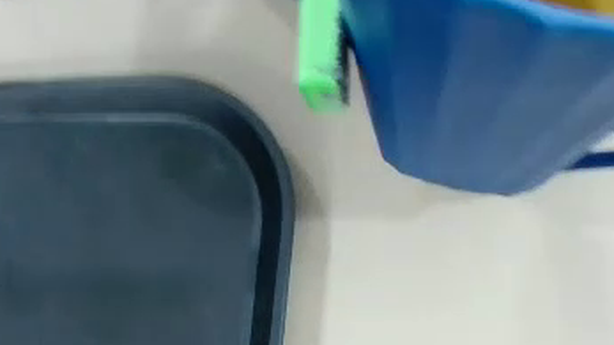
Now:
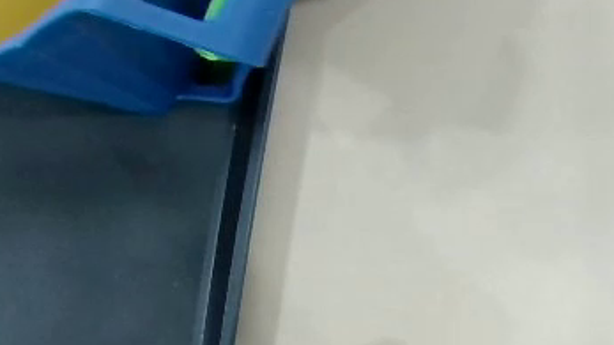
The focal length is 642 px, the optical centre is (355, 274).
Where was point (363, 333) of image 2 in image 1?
out of view
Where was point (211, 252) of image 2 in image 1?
out of view
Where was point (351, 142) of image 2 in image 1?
out of view
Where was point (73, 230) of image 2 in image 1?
out of view
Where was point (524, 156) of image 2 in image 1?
out of view
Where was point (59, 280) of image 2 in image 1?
out of view
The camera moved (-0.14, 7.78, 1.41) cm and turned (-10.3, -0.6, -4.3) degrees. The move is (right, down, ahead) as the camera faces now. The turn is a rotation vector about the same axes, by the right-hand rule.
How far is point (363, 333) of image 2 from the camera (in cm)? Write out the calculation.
In image 1: out of view, so can't triangulate
Estimated depth: about 22.8 cm
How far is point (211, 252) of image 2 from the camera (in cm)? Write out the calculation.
In image 1: out of view, so can't triangulate
Estimated depth: about 22.7 cm
